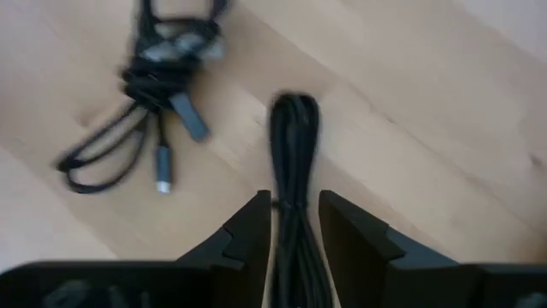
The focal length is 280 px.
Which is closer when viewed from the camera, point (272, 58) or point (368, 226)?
point (368, 226)

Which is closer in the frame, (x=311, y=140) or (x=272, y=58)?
(x=311, y=140)

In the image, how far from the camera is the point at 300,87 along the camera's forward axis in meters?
0.193

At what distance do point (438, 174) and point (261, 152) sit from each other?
117mm

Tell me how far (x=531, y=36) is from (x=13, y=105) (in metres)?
0.373

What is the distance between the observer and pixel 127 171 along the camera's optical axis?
167 millimetres

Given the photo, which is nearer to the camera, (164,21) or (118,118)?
(118,118)

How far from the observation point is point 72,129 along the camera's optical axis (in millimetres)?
198

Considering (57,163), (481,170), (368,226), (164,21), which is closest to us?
(368,226)

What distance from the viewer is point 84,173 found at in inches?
7.61

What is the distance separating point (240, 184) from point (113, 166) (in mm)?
91

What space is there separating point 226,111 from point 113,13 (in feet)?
0.392

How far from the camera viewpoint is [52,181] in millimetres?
194

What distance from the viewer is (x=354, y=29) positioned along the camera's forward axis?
7.73 inches

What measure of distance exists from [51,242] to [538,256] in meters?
0.318

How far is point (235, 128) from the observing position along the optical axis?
19.2 centimetres

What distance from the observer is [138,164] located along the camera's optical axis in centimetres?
19.2

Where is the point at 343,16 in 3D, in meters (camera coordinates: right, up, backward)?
(0.050, 0.098, -0.198)

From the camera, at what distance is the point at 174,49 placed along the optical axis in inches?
6.60

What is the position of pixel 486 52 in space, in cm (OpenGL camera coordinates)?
(14.5, 6.9, -18.9)

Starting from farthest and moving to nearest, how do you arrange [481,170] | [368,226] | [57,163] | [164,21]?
[164,21] → [481,170] → [57,163] → [368,226]

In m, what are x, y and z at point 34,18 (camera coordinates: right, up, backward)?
(-0.186, 0.106, -0.212)
